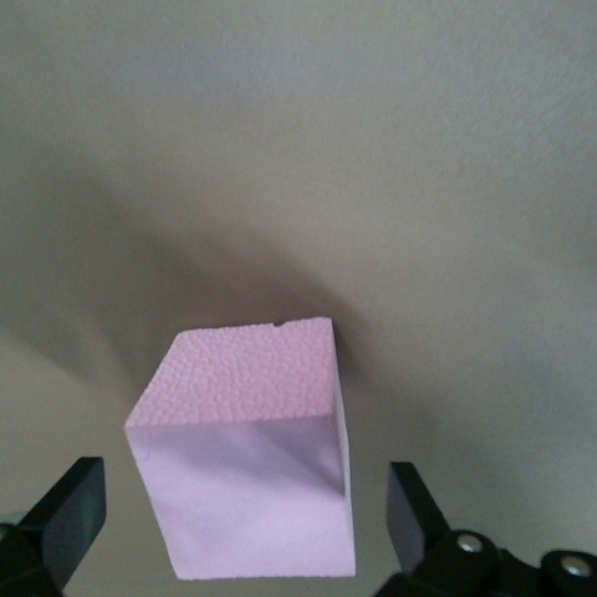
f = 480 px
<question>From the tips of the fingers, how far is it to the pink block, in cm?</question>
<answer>4.9 cm</answer>
